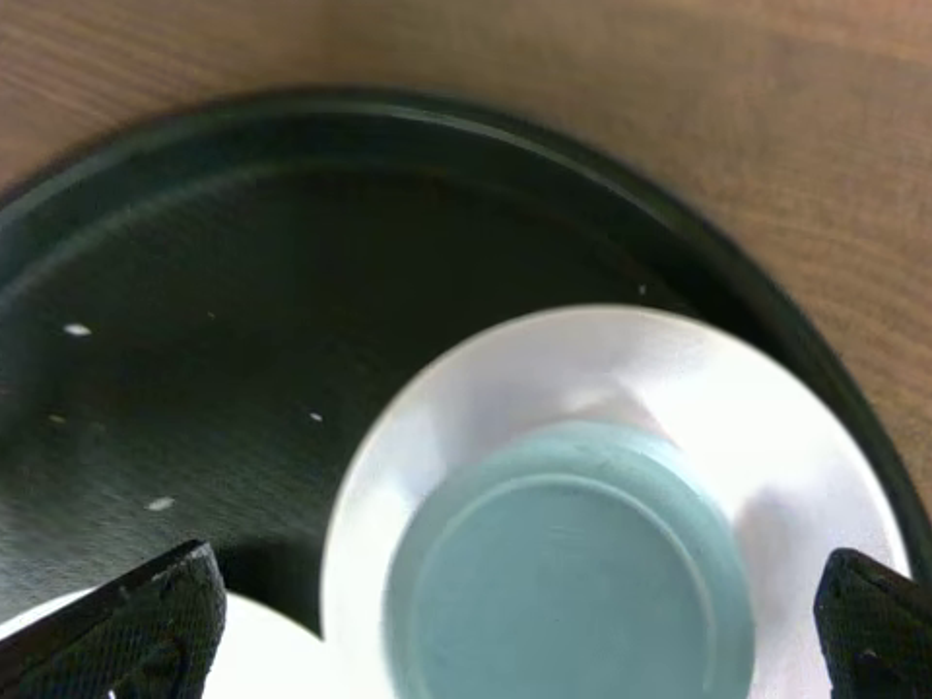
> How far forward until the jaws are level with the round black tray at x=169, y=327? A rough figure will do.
Still 13 centimeters.
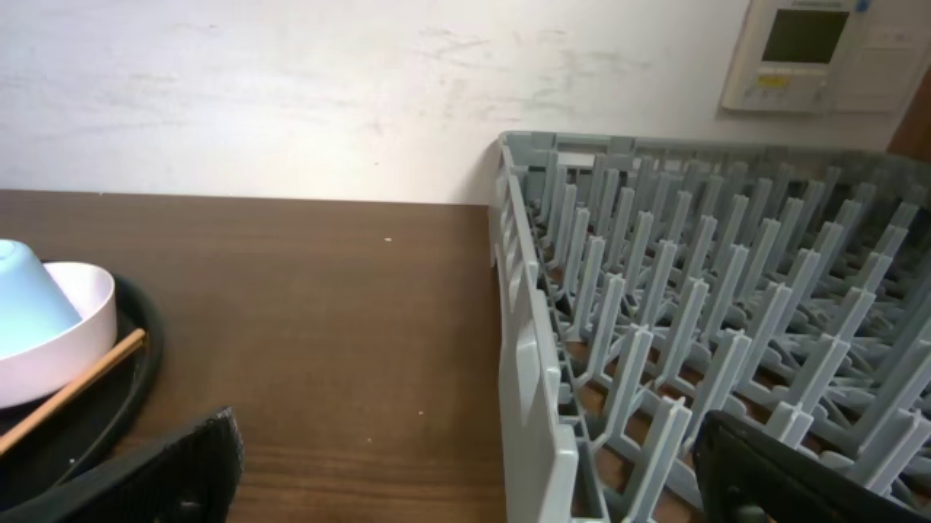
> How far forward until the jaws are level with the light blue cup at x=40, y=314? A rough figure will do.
Still 19 centimeters.
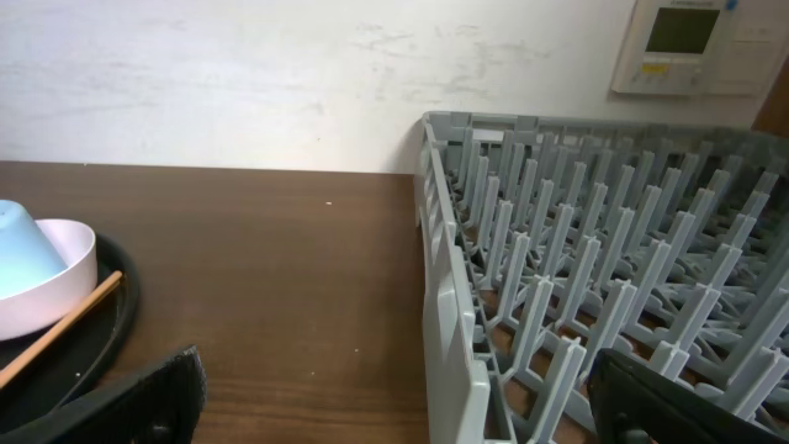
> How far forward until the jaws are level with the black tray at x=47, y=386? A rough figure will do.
Still 13 centimeters.
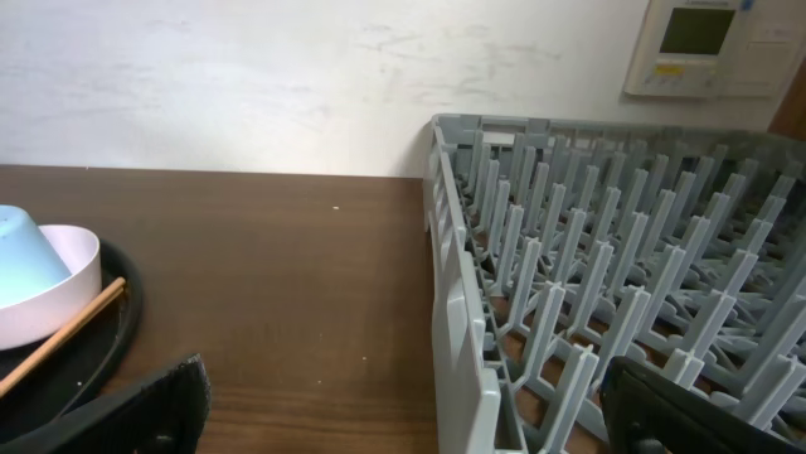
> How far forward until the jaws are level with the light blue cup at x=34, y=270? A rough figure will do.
Still 19 centimeters.
